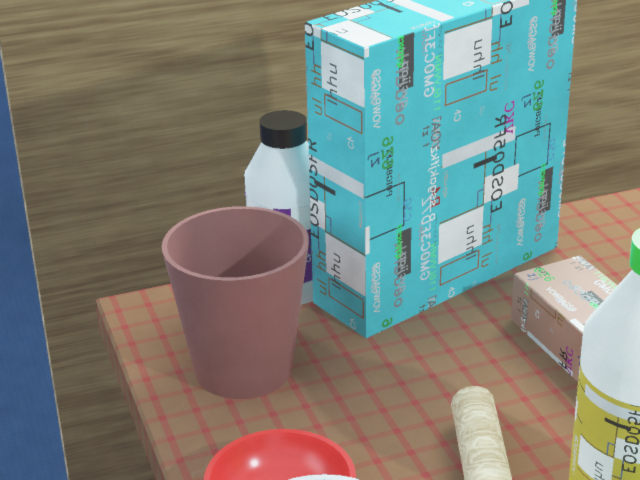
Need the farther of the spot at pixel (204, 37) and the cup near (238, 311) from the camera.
the spot at pixel (204, 37)
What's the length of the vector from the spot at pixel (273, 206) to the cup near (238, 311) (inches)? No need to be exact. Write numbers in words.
four inches
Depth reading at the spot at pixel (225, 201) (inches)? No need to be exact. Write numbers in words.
forty-nine inches
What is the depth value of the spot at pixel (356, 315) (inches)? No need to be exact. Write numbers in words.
thirty-two inches
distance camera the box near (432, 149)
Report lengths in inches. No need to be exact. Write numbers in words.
thirty-one inches
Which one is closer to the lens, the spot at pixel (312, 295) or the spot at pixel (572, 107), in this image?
the spot at pixel (312, 295)
